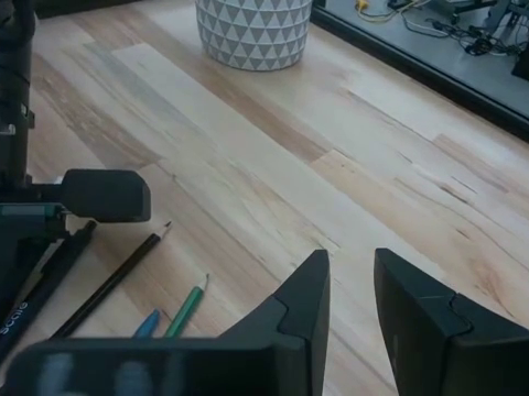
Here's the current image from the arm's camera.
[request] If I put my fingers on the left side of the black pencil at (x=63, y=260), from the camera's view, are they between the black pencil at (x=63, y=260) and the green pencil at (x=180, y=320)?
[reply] No
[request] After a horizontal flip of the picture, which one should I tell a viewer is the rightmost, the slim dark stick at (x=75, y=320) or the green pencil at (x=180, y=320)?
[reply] The slim dark stick
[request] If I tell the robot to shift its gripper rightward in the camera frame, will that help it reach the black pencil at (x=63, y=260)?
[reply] No
